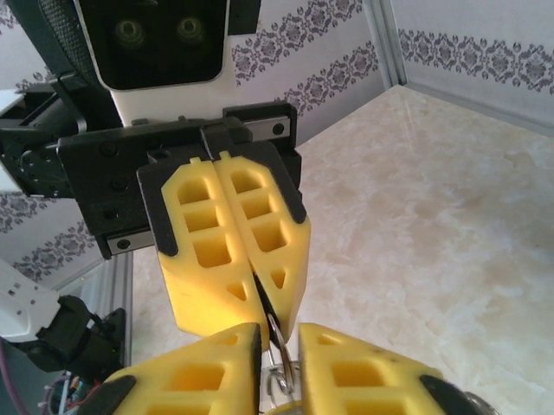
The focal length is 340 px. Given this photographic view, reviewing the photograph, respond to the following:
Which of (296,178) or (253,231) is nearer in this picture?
(253,231)

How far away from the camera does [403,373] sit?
64mm

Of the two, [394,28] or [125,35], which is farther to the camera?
[394,28]

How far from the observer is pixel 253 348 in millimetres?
76

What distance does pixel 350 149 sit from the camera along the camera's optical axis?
2.204ft

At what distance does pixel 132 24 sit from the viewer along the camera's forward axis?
0.10m

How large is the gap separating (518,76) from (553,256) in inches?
12.03

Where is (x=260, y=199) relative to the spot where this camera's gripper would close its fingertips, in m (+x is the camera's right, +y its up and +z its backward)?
(-0.006, 0.039, -0.025)

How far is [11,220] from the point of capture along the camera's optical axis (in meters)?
0.69

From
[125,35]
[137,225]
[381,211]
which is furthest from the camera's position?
[381,211]

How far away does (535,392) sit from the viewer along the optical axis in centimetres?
29.5

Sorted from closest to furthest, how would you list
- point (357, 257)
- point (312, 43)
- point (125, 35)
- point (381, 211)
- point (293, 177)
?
1. point (125, 35)
2. point (293, 177)
3. point (357, 257)
4. point (381, 211)
5. point (312, 43)

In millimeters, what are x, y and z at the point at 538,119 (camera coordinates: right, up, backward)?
(406, 142, -522)

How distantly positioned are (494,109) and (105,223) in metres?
0.65

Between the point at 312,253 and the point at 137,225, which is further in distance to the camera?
the point at 312,253

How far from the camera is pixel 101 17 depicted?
10.0cm

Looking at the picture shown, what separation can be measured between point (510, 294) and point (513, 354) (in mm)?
66

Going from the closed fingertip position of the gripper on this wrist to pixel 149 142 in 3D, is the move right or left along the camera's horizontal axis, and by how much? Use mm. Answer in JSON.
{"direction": "left", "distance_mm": 49}

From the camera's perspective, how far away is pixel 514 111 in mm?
554

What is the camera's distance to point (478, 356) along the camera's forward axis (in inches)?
13.06

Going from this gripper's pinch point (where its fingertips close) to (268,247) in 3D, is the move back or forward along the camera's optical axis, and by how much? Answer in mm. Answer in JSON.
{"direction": "forward", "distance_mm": 22}

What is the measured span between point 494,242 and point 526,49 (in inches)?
11.59

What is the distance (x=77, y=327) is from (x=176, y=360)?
1.671 ft

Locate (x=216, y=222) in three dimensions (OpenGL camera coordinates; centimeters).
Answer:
(-2.0, -0.4, -11.4)

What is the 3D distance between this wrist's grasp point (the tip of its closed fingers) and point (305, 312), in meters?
0.38

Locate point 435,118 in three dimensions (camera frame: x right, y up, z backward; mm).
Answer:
(291, 171, -620)

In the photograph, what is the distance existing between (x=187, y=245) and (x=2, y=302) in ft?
1.43
